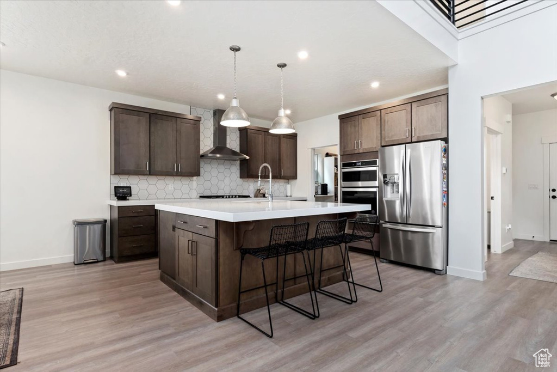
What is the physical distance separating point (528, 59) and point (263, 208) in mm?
3283

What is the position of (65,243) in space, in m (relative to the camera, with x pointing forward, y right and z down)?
(4.40, -3.21, 0.87)

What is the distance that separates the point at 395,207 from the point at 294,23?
285 cm

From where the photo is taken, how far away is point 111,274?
149 inches

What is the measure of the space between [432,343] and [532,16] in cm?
352

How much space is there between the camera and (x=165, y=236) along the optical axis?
3.35 m

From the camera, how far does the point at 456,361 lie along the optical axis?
6.10ft

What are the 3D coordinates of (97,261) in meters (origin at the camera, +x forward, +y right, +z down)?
(4.46, -2.77, 1.16)

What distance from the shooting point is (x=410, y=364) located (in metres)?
1.83

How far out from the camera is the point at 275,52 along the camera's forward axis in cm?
336

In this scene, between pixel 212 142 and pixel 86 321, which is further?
pixel 212 142

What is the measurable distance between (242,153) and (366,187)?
8.80 feet

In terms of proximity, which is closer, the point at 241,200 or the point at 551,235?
the point at 241,200

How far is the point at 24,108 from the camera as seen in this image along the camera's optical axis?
410cm

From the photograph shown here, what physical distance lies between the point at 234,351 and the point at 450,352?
1460 millimetres

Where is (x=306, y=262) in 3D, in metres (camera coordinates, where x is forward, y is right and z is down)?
(3.13, 0.30, 0.82)

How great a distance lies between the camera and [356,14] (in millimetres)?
2656

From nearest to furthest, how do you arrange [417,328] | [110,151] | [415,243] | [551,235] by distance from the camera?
[417,328], [415,243], [110,151], [551,235]

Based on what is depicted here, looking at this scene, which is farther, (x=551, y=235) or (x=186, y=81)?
(x=551, y=235)

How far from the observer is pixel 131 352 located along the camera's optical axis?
6.46ft

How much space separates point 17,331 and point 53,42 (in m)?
2.84

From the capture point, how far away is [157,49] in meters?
3.28

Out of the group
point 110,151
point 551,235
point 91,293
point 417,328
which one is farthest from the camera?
point 551,235
